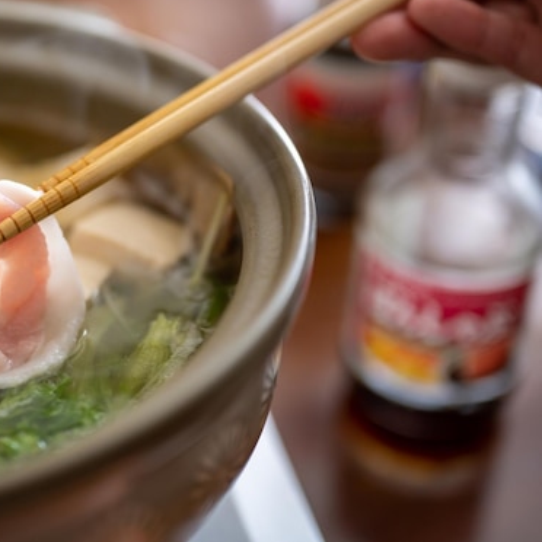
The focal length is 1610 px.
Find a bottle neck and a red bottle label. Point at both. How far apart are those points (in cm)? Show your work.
Bottle neck: pixel (471, 124), depth ≈ 67.1 cm
Red bottle label: pixel (433, 325), depth ≈ 65.6 cm
Gap in the image plane ≈ 8.5 cm
Depth gap = 67.1 − 65.6 = 1.5 cm
Total distance = √(gap in the image plane² + depth gap²) = √(8.5² + 1.5²) = 8.6 cm
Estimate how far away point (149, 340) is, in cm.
55.0
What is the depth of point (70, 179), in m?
0.530
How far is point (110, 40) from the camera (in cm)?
62.3
